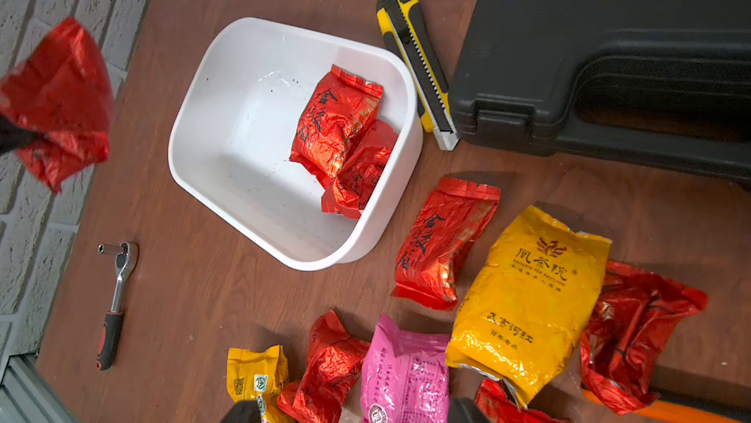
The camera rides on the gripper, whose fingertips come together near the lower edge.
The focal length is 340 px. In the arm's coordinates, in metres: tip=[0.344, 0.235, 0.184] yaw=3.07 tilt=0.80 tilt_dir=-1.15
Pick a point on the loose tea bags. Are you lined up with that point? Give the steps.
Loose tea bags: at (526, 297)
Spot straight below the gripper: (452, 359)
Gap right in the picture ~ 0.046 m
Gap up in the picture ~ 0.035 m
Picture right, in the arm's axes = (cos(yaw), sin(yaw)) = (cos(3.07), sin(3.07)) = (-0.997, 0.072)
Picture up, in the arm's axes = (-sin(yaw), cos(yaw)) = (-0.072, -0.997)
Move = gap right * picture right + gap up * picture up = 0.046 * (-0.997, 0.072) + 0.035 * (-0.072, -0.997) = (-0.048, -0.032) m
Goal = tip + move = (0.344, 0.235) + (-0.048, -0.032) = (0.296, 0.203) m
Distance to move = sqrt((-0.048)**2 + (-0.032)**2) = 0.058 m
Lined up (within 0.02 m)? 0.058 >= 0.02, so no
